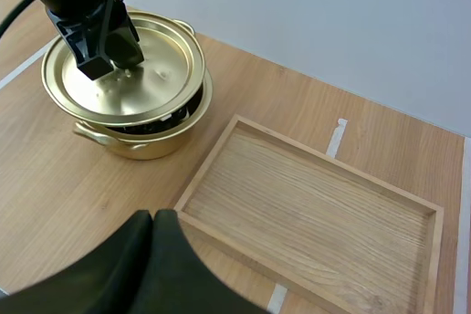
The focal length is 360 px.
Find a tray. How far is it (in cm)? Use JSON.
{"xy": [311, 199], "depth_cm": 40.4}
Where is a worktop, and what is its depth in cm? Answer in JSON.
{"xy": [10, 172], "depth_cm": 41.5}
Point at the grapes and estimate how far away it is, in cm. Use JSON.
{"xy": [168, 121], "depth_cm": 37.7}
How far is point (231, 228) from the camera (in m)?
0.379
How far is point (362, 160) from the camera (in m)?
0.451
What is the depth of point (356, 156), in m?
0.454
